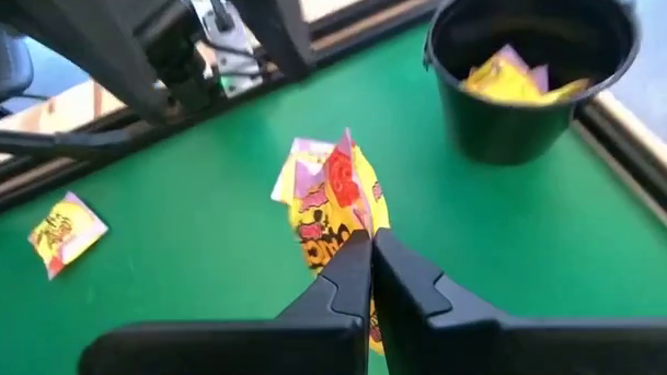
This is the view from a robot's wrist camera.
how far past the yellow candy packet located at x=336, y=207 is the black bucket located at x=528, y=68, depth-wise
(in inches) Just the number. 9.2
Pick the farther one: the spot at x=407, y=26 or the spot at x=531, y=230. spot at x=407, y=26
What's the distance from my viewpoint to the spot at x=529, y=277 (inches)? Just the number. 11.7
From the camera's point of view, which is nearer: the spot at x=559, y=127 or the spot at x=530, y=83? spot at x=559, y=127
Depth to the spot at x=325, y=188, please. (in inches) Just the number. 4.8
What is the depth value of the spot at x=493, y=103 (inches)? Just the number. 9.8
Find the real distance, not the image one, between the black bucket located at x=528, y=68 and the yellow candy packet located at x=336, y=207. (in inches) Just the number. 13.0
